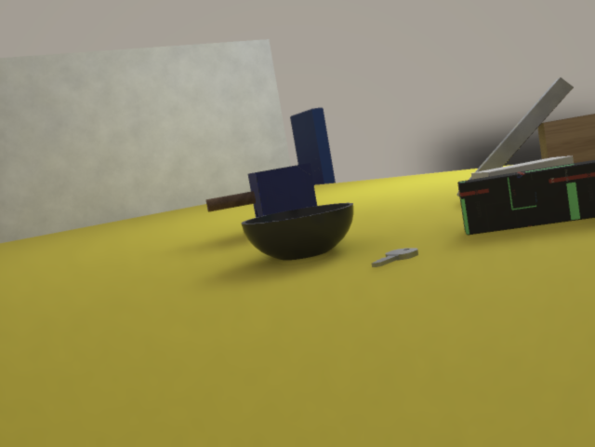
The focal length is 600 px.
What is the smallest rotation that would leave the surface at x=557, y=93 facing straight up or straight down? 90 deg
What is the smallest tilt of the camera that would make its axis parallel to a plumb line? 85 deg
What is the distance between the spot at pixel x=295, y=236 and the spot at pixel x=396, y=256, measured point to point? 8.3 cm
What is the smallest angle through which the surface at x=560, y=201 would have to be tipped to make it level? 90 deg
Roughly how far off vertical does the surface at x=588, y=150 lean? 0 deg
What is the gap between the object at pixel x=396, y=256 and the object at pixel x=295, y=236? 5.5 cm
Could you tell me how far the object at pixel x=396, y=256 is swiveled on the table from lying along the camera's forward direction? 46 deg
